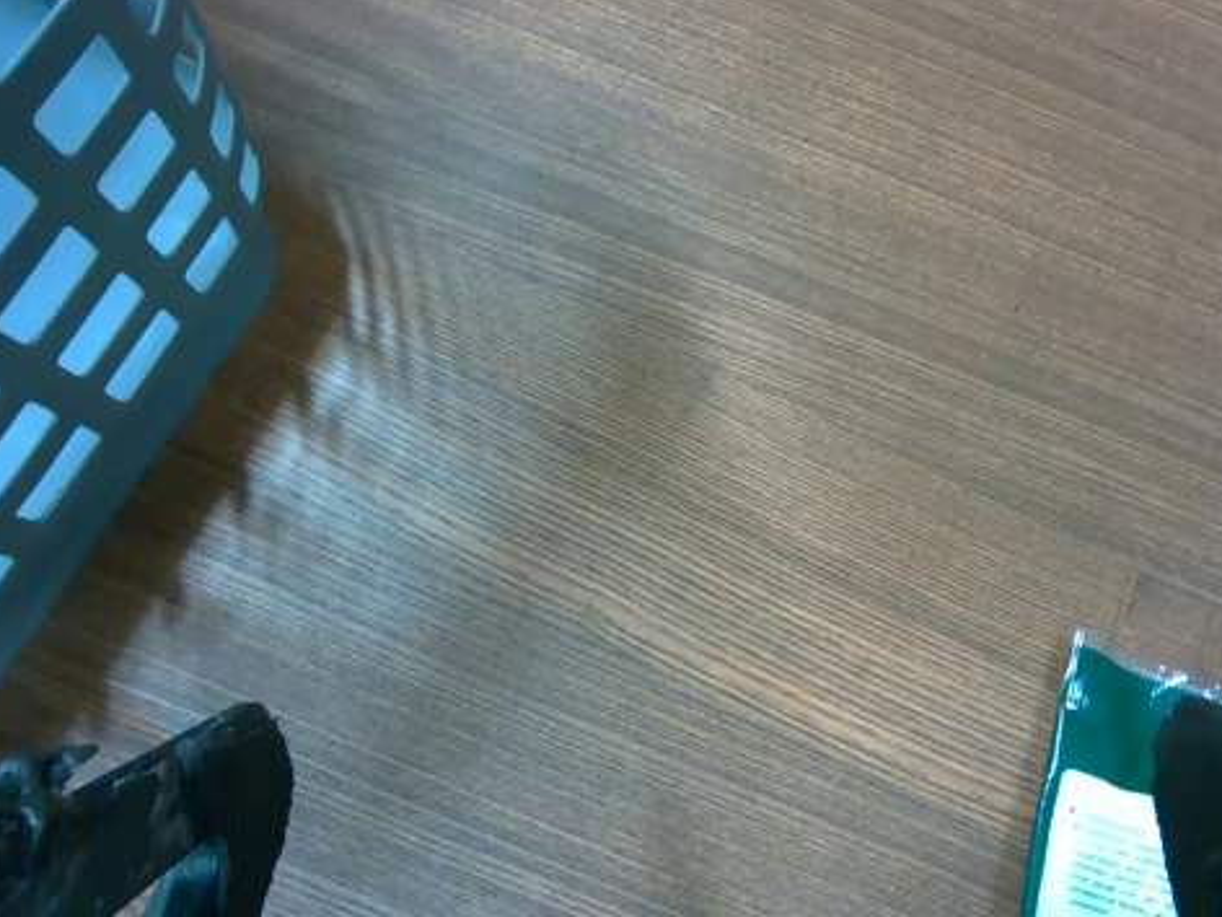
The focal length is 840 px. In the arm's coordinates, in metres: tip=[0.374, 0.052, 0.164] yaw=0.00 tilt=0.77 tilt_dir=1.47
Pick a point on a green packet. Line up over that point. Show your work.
Green packet: pixel (1096, 876)
Where the gripper would land: (665, 728)
Offset right in the image ~ 0.133 m
Offset up in the image ~ -0.043 m
Image right, in the arm's axes = (cos(yaw), sin(yaw)) = (cos(0.00), sin(0.00)) = (1.000, 0.000)
Image up, in the arm's axes = (-sin(yaw), cos(yaw)) = (0.000, 1.000)
Move = offset right * image right + offset up * image up = 0.133 * (1.000, 0.000) + (-0.043) * (0.000, 1.000) = (0.133, -0.043) m
New position = tip + move = (0.374, 0.052) + (0.133, -0.043) = (0.507, 0.009) m
Length of the move = sqrt(0.133**2 + (-0.043)**2) = 0.140 m
Lined up to begin with (within 0.02 m)? 0.140 >= 0.02, so no
